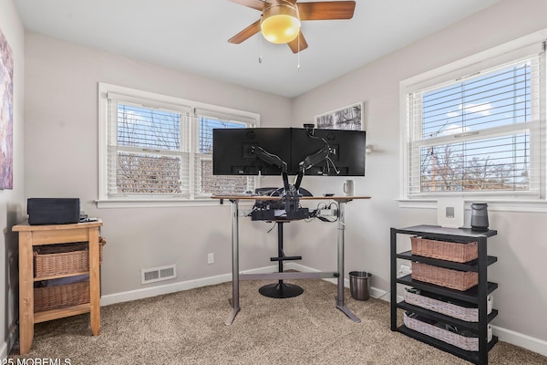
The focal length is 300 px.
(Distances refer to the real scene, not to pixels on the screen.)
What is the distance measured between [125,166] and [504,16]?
3474 mm

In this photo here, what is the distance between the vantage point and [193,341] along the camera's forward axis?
2152mm

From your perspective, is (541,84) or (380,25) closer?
(541,84)

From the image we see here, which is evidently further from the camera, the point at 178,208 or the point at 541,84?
the point at 178,208

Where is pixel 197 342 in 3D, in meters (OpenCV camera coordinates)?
(-0.55, 1.16, 2.14)

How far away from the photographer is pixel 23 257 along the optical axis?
6.47ft

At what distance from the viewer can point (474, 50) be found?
2.38 m

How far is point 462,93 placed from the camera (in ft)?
8.18

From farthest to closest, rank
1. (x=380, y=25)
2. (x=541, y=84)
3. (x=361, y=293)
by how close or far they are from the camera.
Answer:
(x=361, y=293) → (x=380, y=25) → (x=541, y=84)

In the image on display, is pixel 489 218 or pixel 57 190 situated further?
pixel 57 190

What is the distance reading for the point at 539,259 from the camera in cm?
202

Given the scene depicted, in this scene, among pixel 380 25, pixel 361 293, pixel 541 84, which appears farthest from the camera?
pixel 361 293

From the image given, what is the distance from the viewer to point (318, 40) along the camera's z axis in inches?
108

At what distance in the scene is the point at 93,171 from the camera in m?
2.83

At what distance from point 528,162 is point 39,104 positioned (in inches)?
154

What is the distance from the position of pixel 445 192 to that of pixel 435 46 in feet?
4.21

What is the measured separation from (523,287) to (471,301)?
0.52 metres

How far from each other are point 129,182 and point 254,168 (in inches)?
54.7

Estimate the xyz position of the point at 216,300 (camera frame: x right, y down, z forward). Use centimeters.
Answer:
(-57, 118, 298)

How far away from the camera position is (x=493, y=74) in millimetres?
2297

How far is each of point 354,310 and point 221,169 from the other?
1.76 meters

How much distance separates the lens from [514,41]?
84.8 inches

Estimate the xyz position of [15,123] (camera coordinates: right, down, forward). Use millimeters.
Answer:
(-1942, -441, 2235)
